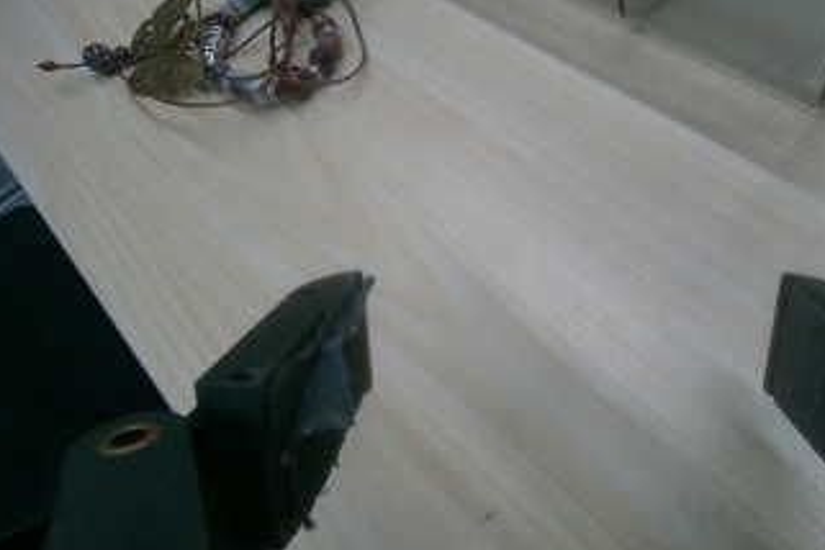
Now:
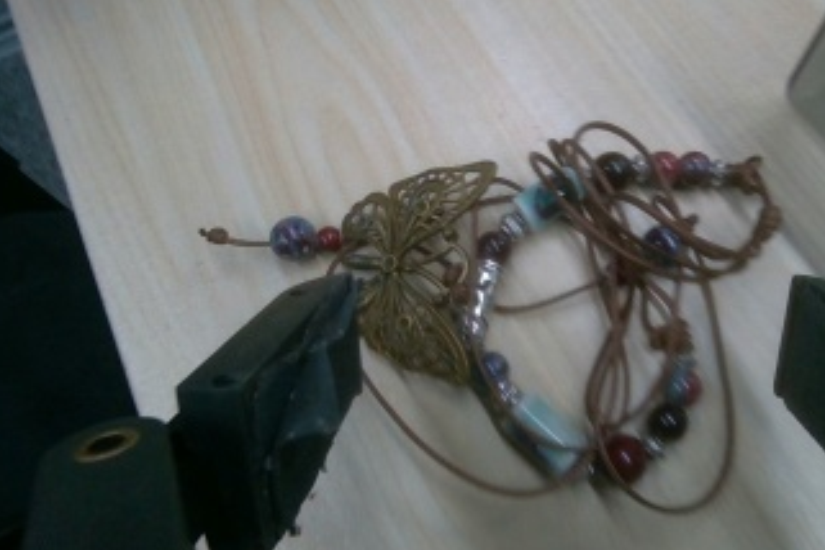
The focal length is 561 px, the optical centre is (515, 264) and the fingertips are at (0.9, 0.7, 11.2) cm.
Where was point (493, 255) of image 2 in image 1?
[216, 24]
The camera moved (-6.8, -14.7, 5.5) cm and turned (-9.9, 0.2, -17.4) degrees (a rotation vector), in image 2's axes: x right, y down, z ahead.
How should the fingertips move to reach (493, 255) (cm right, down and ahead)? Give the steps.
In image 1: (216, 24)
Lens distortion: small
Without the rotation = (216, 24) rotated by (9.9, -0.2, 17.4) degrees = (291, -193)
Shift in y = -193 - 255 = -448 px
Pixels from centre = -193 - 264 = -457 px
Depth = (focal length × move down - pixels from centre × move ahead) / shift = (561 × (-14.7) - (-457) × 5.5) / (-448) = (-8246.7 - (-2513.5)) / (-448) = -5733.2 / (-448) = 12.8 cm
Right of the camera = (x - centre x) × depth / focal length = (493 - 515) × 12.8 / 561 = -0.5 cm
Down from the camera = (y - centre y) × depth / focal length = (255 - 264) × 12.8 / 561 = -0.2 cm
Offset = (right, down, depth) - fingertips = (-0.5, -0.2, 12.8) - (0.9, 0.7, 11.2) = (-1.4, -0.9, 1.6) cm
Between the fingers? no
